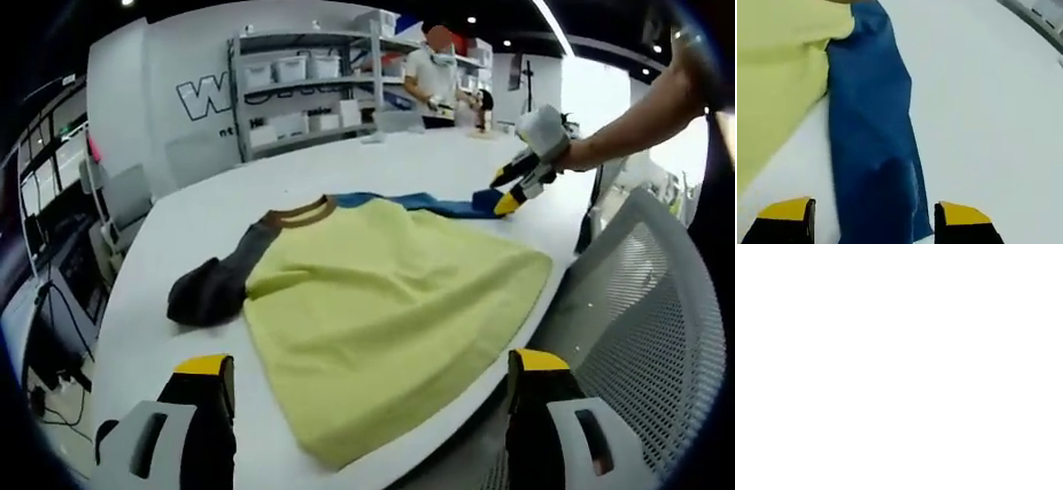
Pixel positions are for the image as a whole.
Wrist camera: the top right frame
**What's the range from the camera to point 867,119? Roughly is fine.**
about 19 cm

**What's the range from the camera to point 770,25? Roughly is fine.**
about 21 cm

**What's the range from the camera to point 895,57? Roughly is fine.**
about 25 cm

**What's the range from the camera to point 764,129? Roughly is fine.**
about 15 cm

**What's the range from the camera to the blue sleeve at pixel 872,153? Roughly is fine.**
about 17 cm

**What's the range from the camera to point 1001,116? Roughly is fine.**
about 28 cm

